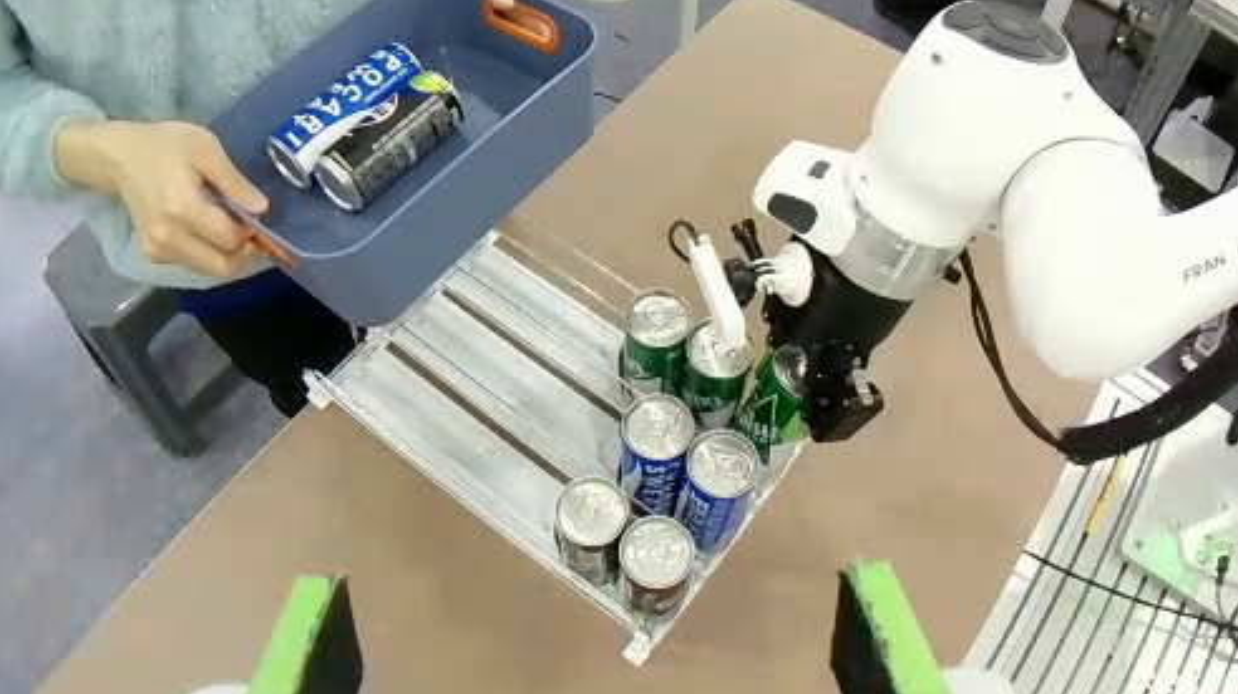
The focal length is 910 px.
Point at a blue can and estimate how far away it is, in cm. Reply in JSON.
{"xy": [356, 101], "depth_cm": 66.7}
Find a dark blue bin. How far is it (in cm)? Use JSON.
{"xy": [373, 260], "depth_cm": 58.2}
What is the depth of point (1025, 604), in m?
0.82
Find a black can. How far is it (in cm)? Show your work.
Location: (383, 147)
Opposite edges: (330, 194), (452, 88)
Apparent span = sqrt((452 - 330)^2 + (194 - 88)^2) = 162 px
True span: about 12.1 cm
Depth = focal length * true span / apparent span = 910 * 12.1 / 162 = 68.0 cm
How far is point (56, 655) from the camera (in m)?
1.47
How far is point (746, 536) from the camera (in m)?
0.73
